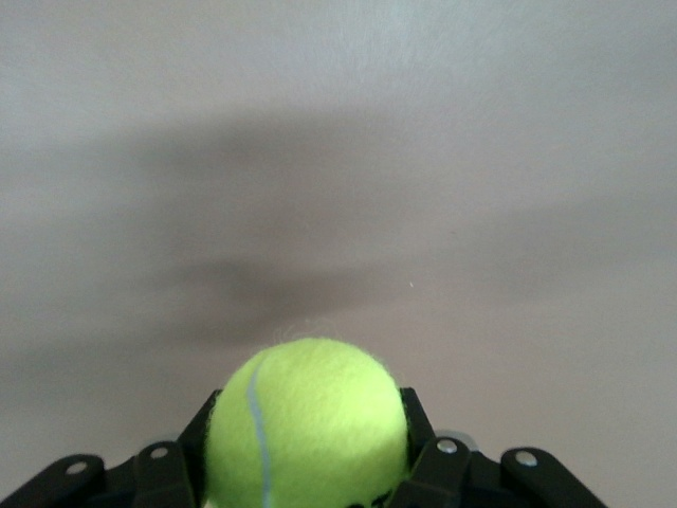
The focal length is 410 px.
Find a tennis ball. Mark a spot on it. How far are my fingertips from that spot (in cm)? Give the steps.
Where the fingertips would meet: at (313, 404), depth ≈ 16.4 cm
Tennis ball: at (307, 433), depth ≈ 10.7 cm
Forward = object depth - fingertip depth = 10.7 - 16.4 = -5.7 cm
Right of the fingertips ≈ 0.2 cm
Down from the fingertips ≈ -1.3 cm
Distance = sqrt(forward^2 + right^2 + down^2) = sqrt((-5.7)^2 + 0.2^2 + (-1.3)^2) = 5.8 cm
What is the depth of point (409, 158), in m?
0.26
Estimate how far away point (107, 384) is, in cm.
32.4
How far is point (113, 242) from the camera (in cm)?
27.8
